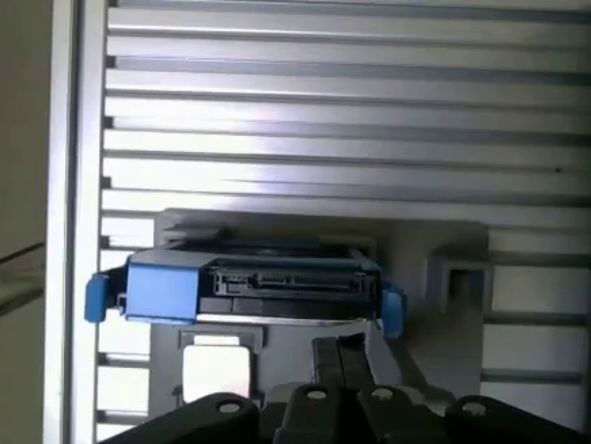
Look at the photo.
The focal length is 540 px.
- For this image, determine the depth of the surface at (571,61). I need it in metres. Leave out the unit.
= 0.346
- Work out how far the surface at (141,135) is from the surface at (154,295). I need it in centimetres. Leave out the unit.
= 18.5
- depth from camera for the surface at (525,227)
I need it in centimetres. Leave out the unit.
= 35.4
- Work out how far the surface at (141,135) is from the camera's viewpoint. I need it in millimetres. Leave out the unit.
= 355
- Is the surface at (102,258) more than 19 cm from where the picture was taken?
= Yes.
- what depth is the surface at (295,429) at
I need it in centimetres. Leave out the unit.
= 10.3
